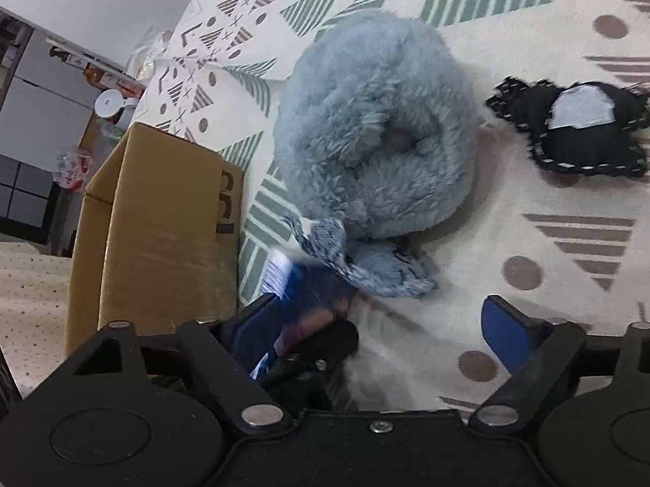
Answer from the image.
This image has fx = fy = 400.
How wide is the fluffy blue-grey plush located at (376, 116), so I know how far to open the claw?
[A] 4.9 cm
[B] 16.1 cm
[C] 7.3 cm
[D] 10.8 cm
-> [C]
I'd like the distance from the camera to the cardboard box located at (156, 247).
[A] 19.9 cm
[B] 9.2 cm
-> [A]
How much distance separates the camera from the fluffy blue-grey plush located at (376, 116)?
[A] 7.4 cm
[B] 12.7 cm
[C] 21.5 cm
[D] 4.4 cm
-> [B]
